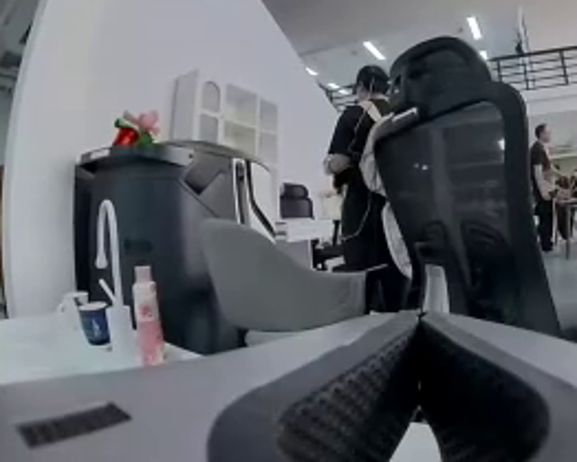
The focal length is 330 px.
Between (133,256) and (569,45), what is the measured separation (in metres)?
5.887

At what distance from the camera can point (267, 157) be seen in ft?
9.866

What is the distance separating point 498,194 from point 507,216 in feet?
0.156

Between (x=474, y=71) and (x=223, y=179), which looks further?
(x=223, y=179)

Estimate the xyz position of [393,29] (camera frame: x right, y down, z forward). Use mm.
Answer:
(1595, -3465, 4877)

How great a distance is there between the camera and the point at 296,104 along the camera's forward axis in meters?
3.467

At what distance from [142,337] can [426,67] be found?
82.2 cm

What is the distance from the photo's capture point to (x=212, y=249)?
34.11 inches

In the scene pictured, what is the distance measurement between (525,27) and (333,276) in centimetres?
552.0

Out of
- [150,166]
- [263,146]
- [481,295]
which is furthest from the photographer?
[263,146]

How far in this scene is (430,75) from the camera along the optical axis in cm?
60.8

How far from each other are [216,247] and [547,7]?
19.301ft

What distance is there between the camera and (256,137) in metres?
2.885

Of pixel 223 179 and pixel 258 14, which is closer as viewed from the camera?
pixel 223 179

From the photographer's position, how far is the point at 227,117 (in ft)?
8.600

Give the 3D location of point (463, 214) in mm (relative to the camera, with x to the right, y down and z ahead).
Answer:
(369, -24, 653)

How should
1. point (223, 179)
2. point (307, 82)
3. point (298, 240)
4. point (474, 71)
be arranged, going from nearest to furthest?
point (474, 71), point (223, 179), point (298, 240), point (307, 82)

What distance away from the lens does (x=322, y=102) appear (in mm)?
3912

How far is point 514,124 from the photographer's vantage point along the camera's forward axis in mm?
454

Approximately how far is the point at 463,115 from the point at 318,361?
0.611 meters

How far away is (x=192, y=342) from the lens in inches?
47.64

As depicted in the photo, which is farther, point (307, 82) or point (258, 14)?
point (307, 82)

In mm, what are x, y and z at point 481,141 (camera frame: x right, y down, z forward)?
(352, -160, 532)
